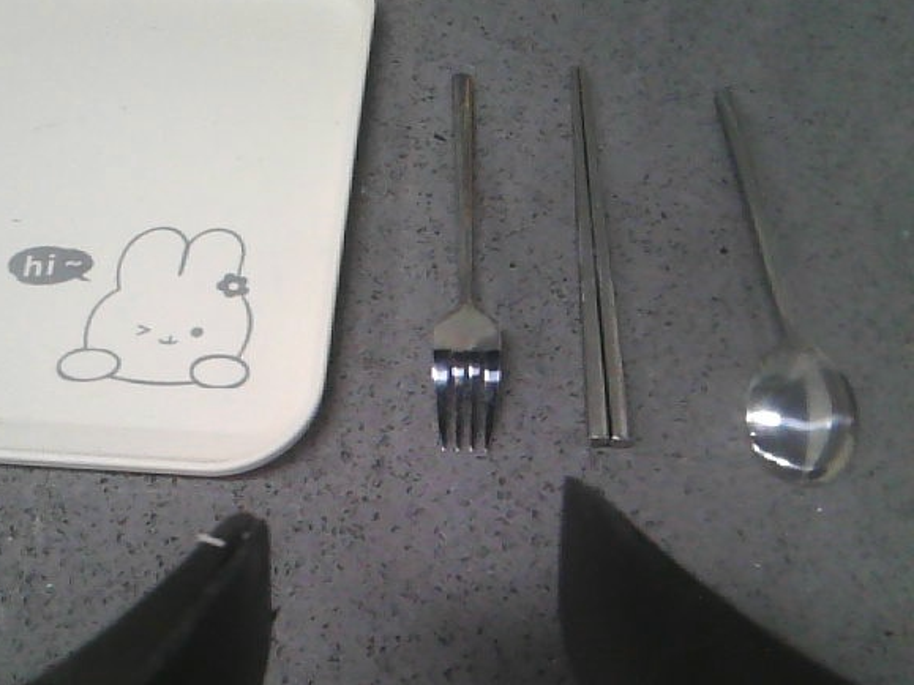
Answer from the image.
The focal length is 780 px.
**How much further along its pointing direction must the tool tip go to reach the level of the fork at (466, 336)? [centimetres]**
16

**If the gripper were to line up with the fork, would it shift left or right?**
right

**Depth of the oval-bowled silver spoon from the viewer? [centimetres]**
27

**How far must the arm move sideways so the gripper is aligned with the oval-bowled silver spoon? [centimetres] Count right as positive.**
+13

